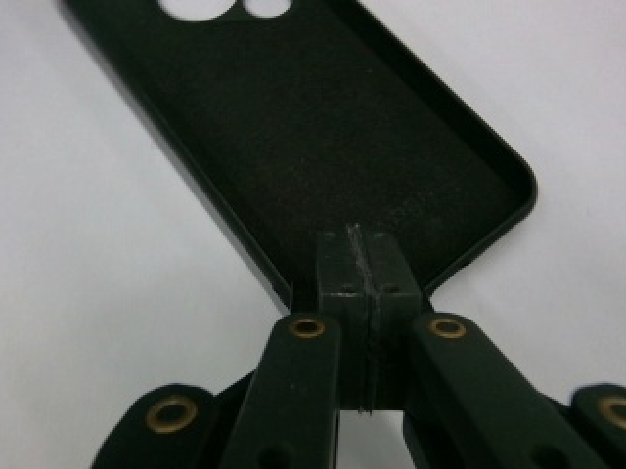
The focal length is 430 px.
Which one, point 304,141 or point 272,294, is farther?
point 304,141

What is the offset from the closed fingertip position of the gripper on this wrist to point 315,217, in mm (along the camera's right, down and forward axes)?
(-9, -11, 8)

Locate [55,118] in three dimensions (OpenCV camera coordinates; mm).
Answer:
(-81, -37, 133)

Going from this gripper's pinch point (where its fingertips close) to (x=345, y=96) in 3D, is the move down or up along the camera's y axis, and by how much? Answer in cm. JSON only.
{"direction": "up", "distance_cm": 5.2}

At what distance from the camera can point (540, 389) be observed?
10.7cm

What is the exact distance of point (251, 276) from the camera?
0.109 metres

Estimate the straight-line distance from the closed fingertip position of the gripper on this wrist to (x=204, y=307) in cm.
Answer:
4.0

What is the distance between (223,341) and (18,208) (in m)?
0.071

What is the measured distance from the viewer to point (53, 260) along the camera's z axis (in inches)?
4.54

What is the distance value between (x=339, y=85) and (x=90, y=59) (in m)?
0.084

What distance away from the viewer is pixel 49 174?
0.412 ft

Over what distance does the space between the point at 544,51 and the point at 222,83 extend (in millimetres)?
116

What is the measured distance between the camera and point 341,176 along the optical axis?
0.416ft

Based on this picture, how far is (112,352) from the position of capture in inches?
4.21

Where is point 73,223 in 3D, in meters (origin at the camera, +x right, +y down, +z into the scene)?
(-0.068, -0.003, 0.120)

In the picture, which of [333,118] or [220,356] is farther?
[333,118]

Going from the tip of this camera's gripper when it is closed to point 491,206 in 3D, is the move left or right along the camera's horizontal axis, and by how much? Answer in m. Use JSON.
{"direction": "right", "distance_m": 0.042}

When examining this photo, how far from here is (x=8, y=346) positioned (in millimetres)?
106

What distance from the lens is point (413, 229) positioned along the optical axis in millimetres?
120

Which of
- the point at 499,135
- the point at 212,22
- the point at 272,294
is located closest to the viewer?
the point at 272,294

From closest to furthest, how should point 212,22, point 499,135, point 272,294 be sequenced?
point 272,294 → point 499,135 → point 212,22

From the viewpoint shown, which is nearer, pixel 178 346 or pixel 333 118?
pixel 178 346

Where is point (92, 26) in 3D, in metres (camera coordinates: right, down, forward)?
(-0.077, -0.073, 0.149)

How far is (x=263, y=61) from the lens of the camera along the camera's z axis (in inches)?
5.68

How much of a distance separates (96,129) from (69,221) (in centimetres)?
3.1

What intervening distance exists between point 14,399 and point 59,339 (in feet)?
0.053

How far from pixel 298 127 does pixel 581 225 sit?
0.091m
